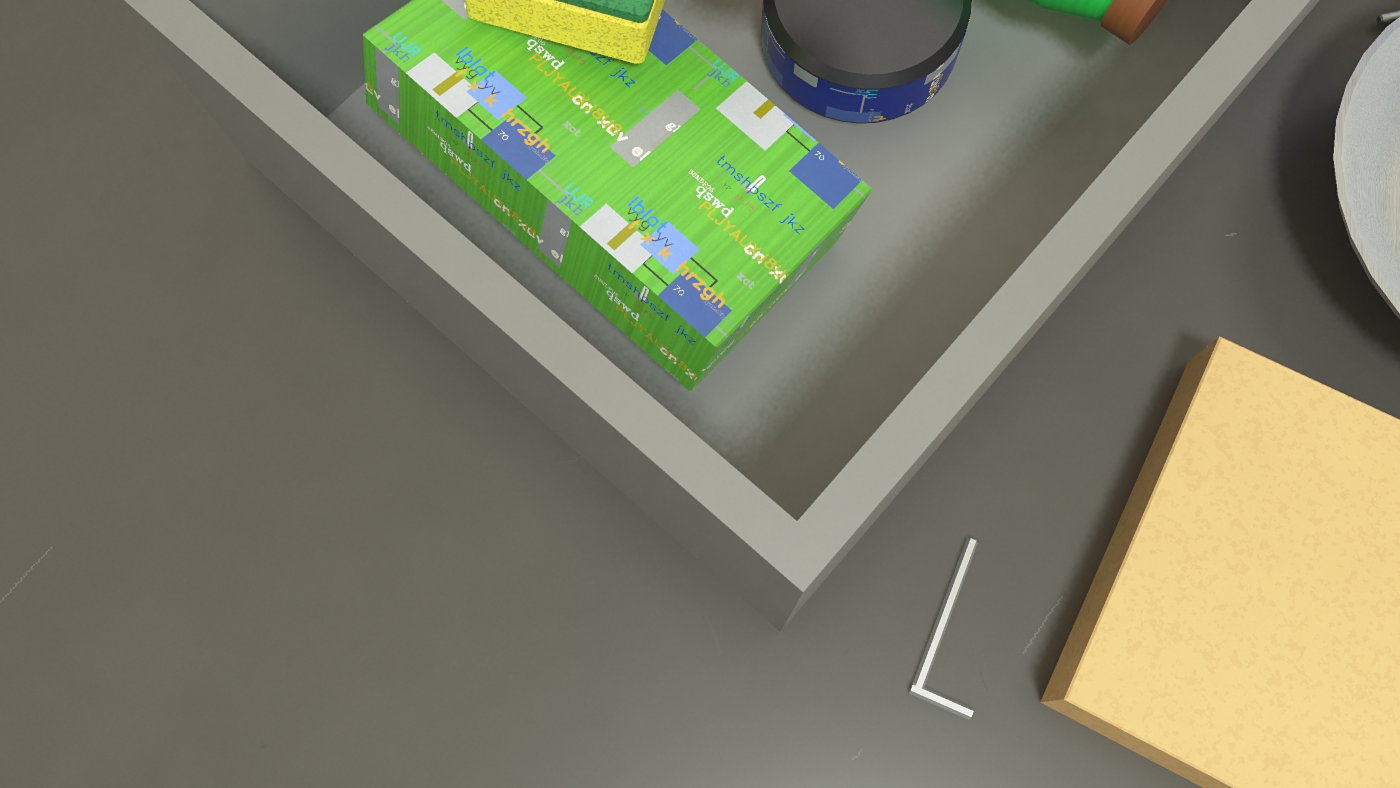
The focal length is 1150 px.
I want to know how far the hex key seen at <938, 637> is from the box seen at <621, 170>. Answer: 207 mm
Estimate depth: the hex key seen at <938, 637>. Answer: 427 mm
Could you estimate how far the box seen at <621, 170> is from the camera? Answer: 414 mm
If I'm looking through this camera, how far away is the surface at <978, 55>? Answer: 499 mm
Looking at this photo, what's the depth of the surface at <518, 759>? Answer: 421 mm
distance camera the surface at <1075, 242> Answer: 347 mm
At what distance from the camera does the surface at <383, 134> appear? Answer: 492 mm
